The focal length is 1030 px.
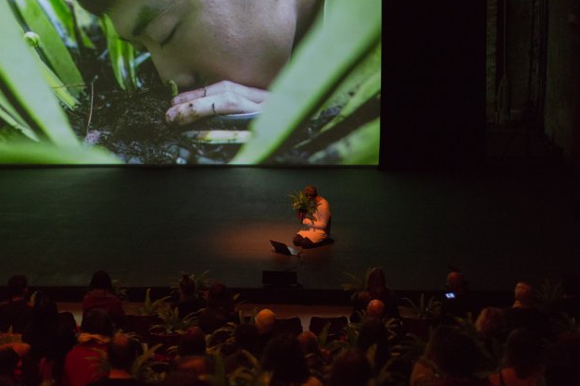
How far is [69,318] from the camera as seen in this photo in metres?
5.82

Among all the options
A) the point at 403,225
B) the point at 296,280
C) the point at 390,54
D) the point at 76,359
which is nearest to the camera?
the point at 76,359

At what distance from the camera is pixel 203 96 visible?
13724 mm

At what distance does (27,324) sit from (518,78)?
12819mm

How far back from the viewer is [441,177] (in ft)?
43.9

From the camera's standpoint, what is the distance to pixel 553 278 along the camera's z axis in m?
8.74

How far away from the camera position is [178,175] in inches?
529

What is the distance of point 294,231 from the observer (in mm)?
10284

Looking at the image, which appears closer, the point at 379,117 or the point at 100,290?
the point at 100,290

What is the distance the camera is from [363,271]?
8981 millimetres

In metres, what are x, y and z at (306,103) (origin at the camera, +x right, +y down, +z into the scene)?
(0.22, -1.20, 13.76)

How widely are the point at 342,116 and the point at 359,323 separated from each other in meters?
8.18

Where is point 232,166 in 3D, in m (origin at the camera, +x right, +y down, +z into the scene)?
(-0.78, -0.36, 13.97)

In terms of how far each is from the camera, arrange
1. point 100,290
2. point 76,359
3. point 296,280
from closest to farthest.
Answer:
point 76,359
point 100,290
point 296,280

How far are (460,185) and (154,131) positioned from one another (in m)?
4.18

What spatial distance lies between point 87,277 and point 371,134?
19.5 feet

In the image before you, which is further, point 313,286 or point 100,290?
point 313,286

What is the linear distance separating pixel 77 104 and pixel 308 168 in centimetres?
321

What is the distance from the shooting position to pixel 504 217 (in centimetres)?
1093

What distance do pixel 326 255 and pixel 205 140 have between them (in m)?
4.86

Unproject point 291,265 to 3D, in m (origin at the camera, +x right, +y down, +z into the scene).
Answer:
(0.01, 0.64, 9.16)

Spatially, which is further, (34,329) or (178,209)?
(178,209)

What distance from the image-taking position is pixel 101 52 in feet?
45.0
